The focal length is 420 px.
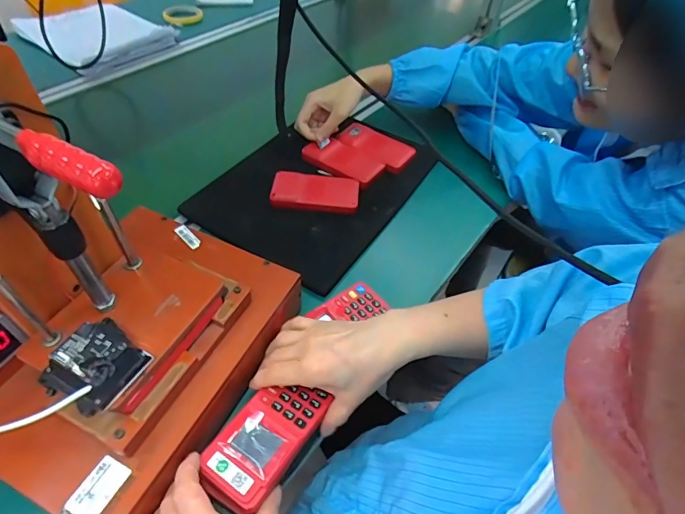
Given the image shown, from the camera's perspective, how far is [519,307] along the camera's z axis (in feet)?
1.204

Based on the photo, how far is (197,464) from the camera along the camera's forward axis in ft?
1.074

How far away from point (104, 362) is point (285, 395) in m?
0.156

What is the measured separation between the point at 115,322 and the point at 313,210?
0.302 metres

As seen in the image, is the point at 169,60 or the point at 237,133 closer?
the point at 169,60

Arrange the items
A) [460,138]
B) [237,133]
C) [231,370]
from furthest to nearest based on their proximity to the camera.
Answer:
[237,133] > [460,138] > [231,370]

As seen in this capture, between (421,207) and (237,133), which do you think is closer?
(421,207)

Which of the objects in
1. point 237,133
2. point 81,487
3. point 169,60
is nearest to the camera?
point 81,487

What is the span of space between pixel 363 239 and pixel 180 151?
592 mm

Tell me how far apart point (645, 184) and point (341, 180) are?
371mm

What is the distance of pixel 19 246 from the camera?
32.0 cm

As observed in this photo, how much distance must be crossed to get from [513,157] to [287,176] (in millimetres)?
338

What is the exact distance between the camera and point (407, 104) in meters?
0.692

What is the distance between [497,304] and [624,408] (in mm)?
321

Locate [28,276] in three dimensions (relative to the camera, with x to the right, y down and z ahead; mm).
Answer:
(-246, 15, 331)

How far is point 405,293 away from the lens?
57.9 cm

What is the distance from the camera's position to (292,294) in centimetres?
45.9

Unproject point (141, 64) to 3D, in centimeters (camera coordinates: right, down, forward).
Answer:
(-39.7, -37.9, 83.0)

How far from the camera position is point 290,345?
0.396m

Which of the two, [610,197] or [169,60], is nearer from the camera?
[610,197]

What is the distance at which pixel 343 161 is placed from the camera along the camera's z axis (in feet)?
2.103

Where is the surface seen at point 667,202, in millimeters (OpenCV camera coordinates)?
(343, -58, 445)

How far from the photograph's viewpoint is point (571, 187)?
55.0 centimetres
